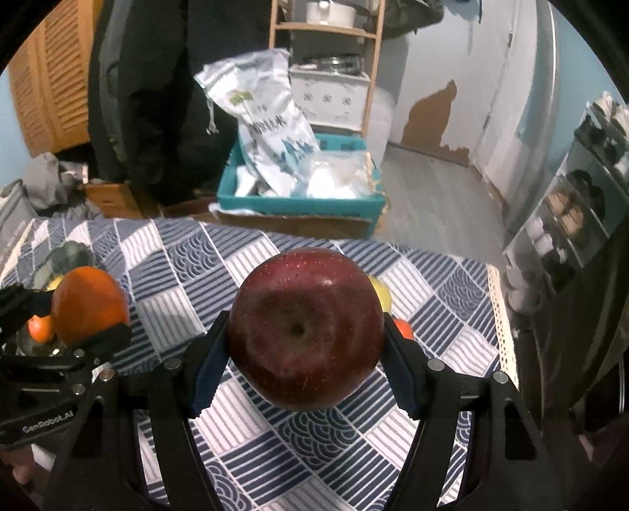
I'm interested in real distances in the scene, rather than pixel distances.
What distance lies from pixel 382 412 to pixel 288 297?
0.246 metres

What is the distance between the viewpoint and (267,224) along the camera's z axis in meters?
0.513

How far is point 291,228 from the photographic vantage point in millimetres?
523

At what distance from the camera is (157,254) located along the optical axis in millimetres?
326

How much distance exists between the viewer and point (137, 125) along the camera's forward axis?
0.405 m

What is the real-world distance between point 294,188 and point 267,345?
46.9 cm

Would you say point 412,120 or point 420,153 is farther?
point 420,153

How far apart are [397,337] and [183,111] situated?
669mm

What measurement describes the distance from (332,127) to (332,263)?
66.2 cm

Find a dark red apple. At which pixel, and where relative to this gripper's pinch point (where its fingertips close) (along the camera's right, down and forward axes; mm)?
[304, 328], offset (-1, -10, -44)

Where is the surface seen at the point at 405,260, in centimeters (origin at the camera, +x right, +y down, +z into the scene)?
(15.2, 0.9, 34.5)

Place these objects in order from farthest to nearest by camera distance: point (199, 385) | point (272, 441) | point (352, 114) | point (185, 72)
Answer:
point (352, 114), point (185, 72), point (272, 441), point (199, 385)

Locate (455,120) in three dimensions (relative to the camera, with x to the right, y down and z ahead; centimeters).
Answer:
(99.7, -87.8, 118.9)

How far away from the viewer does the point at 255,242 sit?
349 mm

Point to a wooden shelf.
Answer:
(325, 29)

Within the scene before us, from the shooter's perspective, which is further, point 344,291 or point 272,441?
point 272,441

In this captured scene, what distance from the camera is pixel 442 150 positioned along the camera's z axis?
1.386 m

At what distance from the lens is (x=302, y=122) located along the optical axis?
551mm

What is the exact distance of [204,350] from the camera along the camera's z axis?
0.082 m
